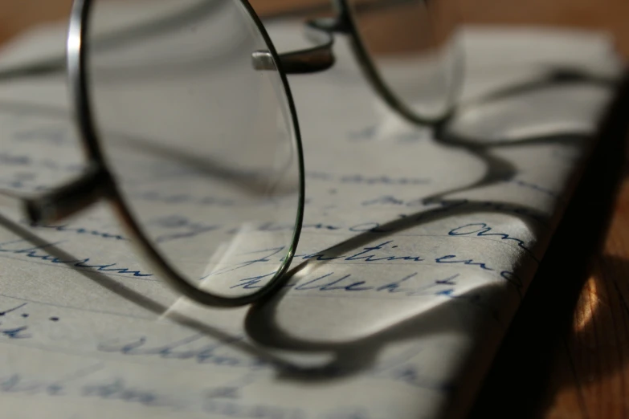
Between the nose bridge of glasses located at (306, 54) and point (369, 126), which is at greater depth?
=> Point (369, 126) lies farther out.
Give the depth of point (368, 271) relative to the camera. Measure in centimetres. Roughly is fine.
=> Close to 16 centimetres.
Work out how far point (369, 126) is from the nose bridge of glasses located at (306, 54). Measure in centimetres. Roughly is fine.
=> 6 centimetres or so.
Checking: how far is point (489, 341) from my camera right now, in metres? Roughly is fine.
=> That's 0.15 metres.
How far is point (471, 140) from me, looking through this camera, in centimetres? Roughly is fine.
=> The depth is 22 centimetres.
